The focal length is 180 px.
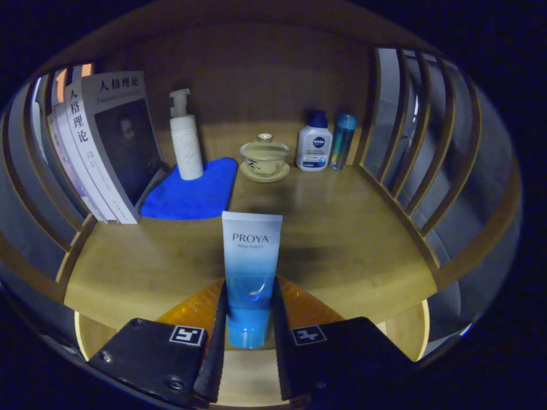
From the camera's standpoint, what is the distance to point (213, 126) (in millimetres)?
284

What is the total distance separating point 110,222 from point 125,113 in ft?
0.668

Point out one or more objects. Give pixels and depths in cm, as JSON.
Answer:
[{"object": "white pump bottle", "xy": [186, 142], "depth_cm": 25.8}, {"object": "wooden countertop", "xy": [339, 245], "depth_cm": 21.4}, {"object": "slim teal bottle", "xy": [342, 139], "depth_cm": 32.1}, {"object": "saucer", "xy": [265, 179], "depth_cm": 29.9}, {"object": "countertop stand leaning books", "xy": [105, 148], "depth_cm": 13.9}, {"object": "blue cap", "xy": [318, 120], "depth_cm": 27.4}]

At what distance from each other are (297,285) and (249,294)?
0.231ft

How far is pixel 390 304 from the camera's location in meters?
0.142

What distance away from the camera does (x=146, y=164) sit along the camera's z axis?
25.3 cm

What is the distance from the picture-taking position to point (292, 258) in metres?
0.196

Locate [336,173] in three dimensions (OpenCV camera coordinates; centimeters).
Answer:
(12.9, -7.2, 35.3)

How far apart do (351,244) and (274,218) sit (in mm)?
147

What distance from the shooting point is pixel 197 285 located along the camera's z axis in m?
0.159

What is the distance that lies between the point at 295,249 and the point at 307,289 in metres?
0.058

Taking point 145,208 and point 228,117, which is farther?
point 228,117

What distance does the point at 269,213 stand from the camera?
0.253m

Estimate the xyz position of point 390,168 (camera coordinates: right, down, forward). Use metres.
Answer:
(0.217, -0.076, 0.279)

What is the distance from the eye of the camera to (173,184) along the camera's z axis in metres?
0.269

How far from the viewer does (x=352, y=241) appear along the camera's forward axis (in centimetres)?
21.8

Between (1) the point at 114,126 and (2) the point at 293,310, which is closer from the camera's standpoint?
(2) the point at 293,310
